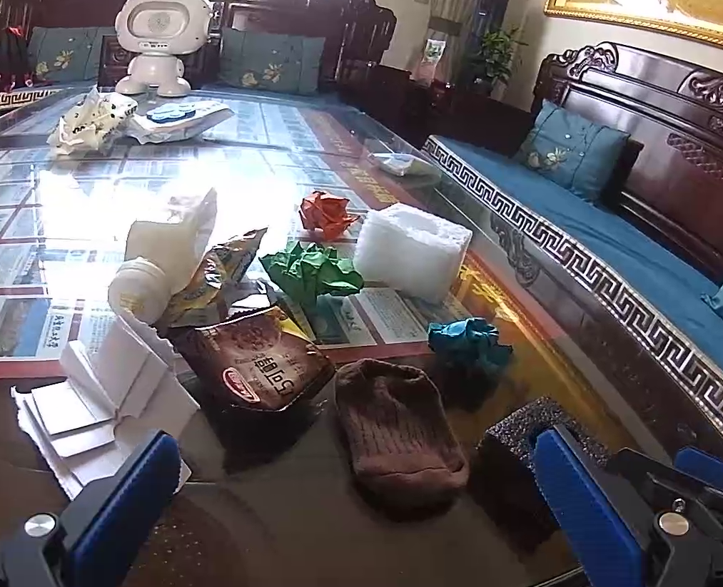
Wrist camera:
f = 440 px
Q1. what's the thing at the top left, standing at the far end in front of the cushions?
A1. A white toy-like robot

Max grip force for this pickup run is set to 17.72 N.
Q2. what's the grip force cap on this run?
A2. 17.72 N

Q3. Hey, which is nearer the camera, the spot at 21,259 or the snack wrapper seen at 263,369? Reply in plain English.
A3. The snack wrapper seen at 263,369, I think.

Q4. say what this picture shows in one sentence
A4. A gripper's view of a glass-topped table scattered with crumpled paper, wrappers, a sock and foam pieces in a living room.

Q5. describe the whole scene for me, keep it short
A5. A two-fingered gripper with blue pads faces a glass-topped table littered with crumpled coloured paper, folded white paper, wrappers, a brown sock and foam blocks. A white robot figure stands at the far end. Carved dark wood seating with blue cushions surrounds the table, and bright light reflects off the glass.

